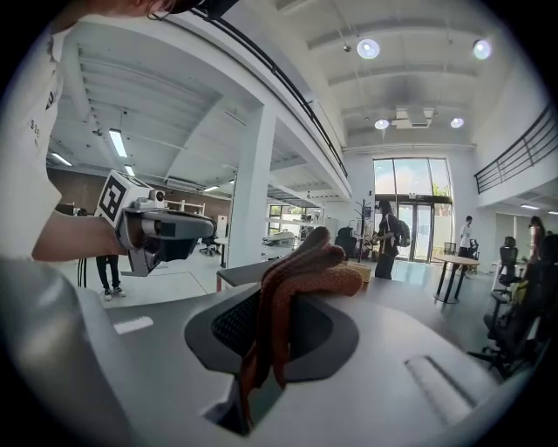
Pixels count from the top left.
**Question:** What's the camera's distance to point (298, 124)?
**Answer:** 1755 mm

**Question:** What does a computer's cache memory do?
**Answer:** It keeps recently or frequently used data close to the processor so it can be accessed faster.

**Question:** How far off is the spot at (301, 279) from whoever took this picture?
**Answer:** 85 mm

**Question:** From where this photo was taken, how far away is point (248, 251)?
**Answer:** 1236 mm

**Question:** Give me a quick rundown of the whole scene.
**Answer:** A fisheye view of a bright, high-ceilinged room with a reddish-brown, finger-like object in the foreground over a grey surface. On the left, someone's arm is next to a dark device with a black-and-white square marker. Further back there are a few people, a round table, office chairs and tall glass doors.

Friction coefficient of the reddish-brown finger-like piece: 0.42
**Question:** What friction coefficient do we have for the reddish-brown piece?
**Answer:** 0.42

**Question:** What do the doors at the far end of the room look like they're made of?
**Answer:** They look like glass panels set in dark frames.

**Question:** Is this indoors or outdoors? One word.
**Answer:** Indoors

